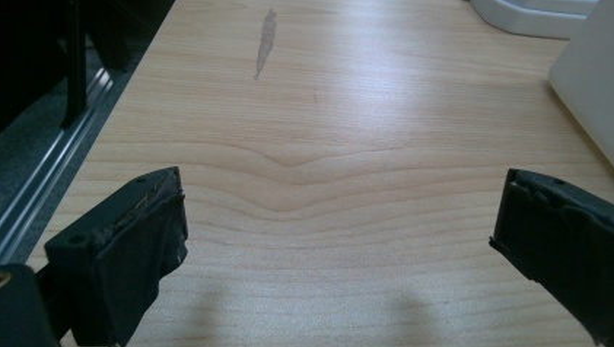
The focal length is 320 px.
The distance between the lens and pixel (196, 261) is 11.5 cm.
The distance between the lens and pixel (285, 321) is 10.5 cm.
The distance between the lens and pixel (432, 53) is 22.8 cm.
The distance between the lens and pixel (320, 286) is 11.3 cm.
The distance between the lens and pixel (298, 255) is 12.0 cm.
